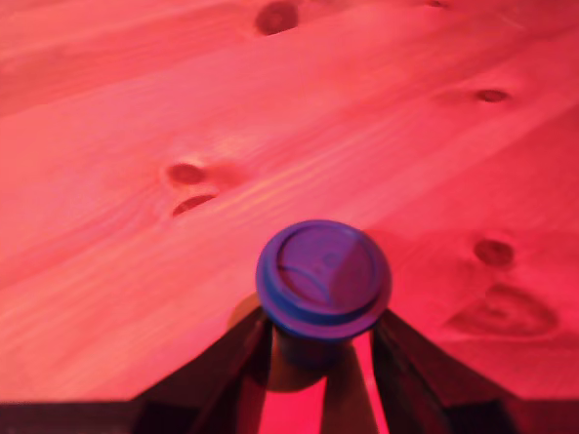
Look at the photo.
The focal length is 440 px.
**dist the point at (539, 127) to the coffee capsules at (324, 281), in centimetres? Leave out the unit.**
17.1

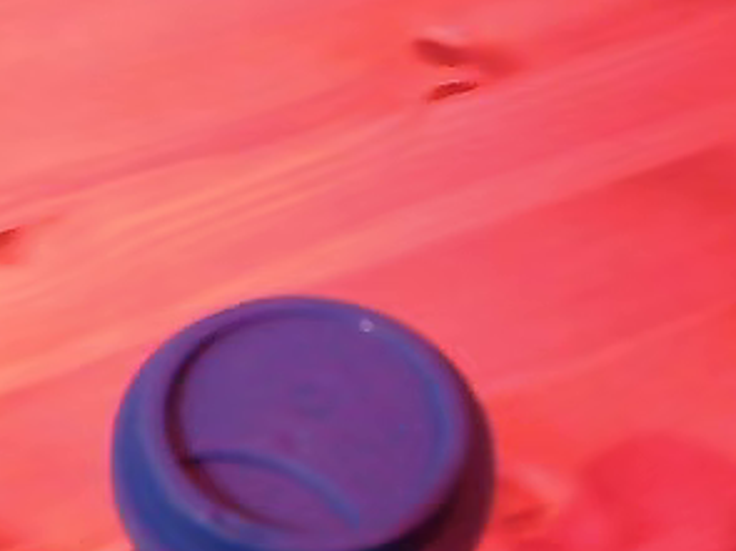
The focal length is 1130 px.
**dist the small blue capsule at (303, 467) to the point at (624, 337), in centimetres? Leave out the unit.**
20.6

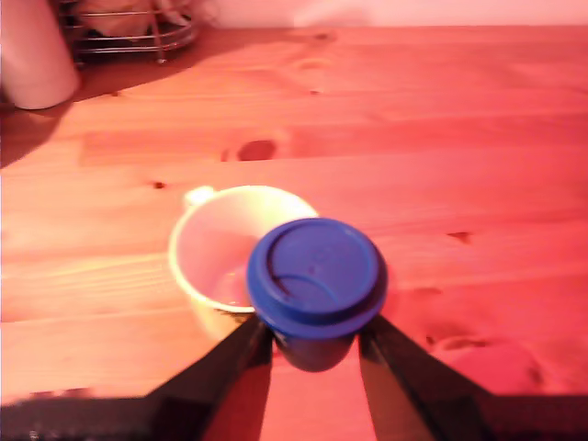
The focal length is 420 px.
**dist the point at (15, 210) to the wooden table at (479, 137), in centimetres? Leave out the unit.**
40.9

